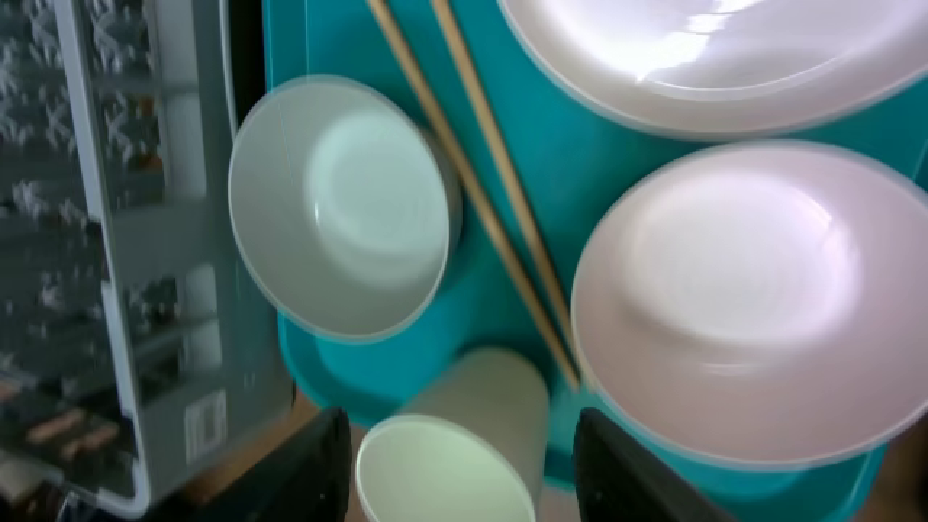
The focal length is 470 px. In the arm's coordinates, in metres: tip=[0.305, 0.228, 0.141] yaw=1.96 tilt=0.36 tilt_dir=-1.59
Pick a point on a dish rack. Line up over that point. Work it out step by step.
Dish rack: at (147, 382)
Where the gripper would land: (562, 251)
Offset right in the image ≈ -0.179 m
Offset up in the image ≈ -0.060 m
Image right, in the arm's axes = (cos(yaw), sin(yaw)) = (cos(1.96), sin(1.96)) = (-0.379, 0.925)
Image up, in the arm's axes = (-sin(yaw), cos(yaw)) = (-0.925, -0.379)
Move = offset right · image right + offset up · image up = -0.179 · (-0.379, 0.925) + (-0.060) · (-0.925, -0.379) = (0.123, -0.143) m
New position = tip + move = (0.305, 0.228) + (0.123, -0.143) = (0.428, 0.085) m
Distance to move = √(0.123² + (-0.143)²) = 0.189 m
Already lined up (within 0.02 m)? 0.189 ≥ 0.02, so no
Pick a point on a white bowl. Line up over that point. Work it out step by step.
White bowl: at (345, 196)
Where the gripper would land: (562, 251)
Offset right in the image ≈ -0.119 m
Offset up in the image ≈ 0.020 m
Image right, in the arm's axes = (cos(yaw), sin(yaw)) = (cos(1.96), sin(1.96)) = (-0.379, 0.925)
Image up, in the arm's axes = (-sin(yaw), cos(yaw)) = (-0.925, -0.379)
Move = offset right · image right + offset up · image up = -0.119 · (-0.379, 0.925) + 0.020 · (-0.925, -0.379) = (0.027, -0.118) m
New position = tip + move = (0.305, 0.228) + (0.027, -0.118) = (0.332, 0.110) m
Distance to move = √(0.027² + (-0.118)²) = 0.121 m
Already lined up (within 0.02 m)? 0.121 ≥ 0.02, so no
